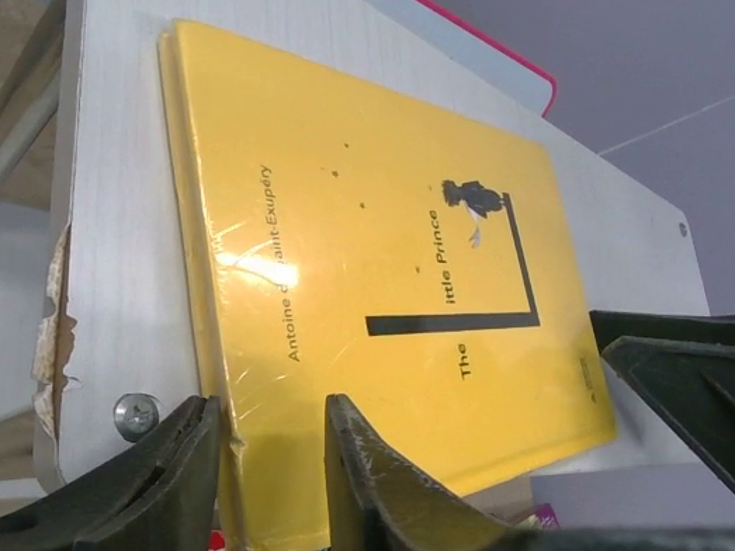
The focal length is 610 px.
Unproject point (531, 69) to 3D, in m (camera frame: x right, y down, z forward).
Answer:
(0.166, -0.211, 0.650)

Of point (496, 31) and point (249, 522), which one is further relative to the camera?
point (496, 31)

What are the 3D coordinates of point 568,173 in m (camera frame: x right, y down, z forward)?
(0.118, -0.060, 0.375)

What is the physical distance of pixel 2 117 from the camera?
0.272m

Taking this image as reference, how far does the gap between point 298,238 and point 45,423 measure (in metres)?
0.083

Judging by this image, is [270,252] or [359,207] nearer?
[270,252]

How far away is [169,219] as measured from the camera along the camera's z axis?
0.523 feet

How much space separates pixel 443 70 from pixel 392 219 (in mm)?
122

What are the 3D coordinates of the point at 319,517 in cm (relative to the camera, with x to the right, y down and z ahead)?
(-1.2, 6.2, 15.1)

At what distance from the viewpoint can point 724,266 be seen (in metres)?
0.814

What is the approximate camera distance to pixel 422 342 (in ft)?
0.664

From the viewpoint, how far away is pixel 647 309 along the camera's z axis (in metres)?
0.408

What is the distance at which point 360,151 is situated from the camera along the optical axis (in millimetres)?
207

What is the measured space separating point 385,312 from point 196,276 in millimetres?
65

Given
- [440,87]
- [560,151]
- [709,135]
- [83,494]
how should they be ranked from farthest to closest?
[709,135], [560,151], [440,87], [83,494]

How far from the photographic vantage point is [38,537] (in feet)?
0.193

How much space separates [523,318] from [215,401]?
0.519 ft

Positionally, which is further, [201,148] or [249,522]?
[201,148]

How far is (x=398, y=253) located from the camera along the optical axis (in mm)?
206

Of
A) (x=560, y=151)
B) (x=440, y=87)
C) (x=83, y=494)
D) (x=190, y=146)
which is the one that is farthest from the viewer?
(x=560, y=151)

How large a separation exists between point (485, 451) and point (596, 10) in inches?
23.80

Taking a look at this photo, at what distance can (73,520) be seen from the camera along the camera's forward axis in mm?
67

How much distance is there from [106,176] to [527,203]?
0.647 feet
